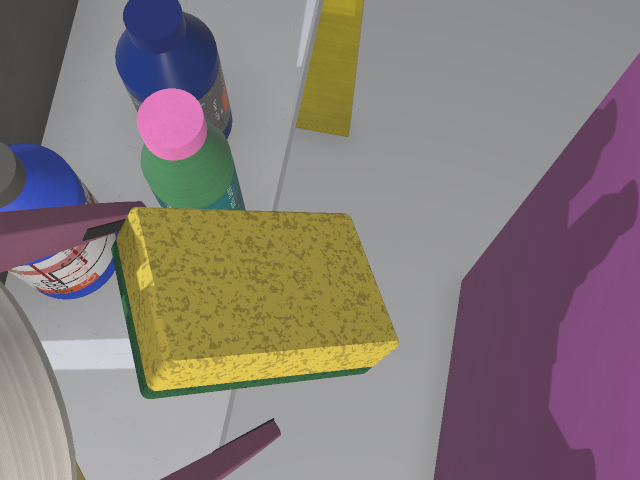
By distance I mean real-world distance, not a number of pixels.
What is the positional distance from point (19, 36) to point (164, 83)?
0.353 ft

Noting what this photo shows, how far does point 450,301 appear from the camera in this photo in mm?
1232

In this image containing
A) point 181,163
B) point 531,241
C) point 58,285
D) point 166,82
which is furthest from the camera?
point 531,241

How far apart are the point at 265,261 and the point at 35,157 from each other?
0.535ft

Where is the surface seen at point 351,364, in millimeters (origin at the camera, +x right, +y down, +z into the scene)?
(12, 48, 288)

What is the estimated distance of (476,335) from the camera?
3.337ft

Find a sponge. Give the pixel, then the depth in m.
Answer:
(246, 299), 0.263 m

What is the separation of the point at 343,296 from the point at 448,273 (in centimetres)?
98.3

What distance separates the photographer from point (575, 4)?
1.404 metres

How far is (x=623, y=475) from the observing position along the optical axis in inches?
17.81

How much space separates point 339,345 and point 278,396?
3.080 ft

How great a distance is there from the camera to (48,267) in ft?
1.299

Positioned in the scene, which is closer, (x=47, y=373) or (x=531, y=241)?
(x=47, y=373)

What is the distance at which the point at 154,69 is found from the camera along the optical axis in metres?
0.395

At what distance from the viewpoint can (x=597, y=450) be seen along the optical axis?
502 mm

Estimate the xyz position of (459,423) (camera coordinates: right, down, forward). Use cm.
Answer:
(19.0, 25.0, 102.0)

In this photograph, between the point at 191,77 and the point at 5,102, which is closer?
the point at 191,77

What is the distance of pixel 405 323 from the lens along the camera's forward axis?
1.221 meters
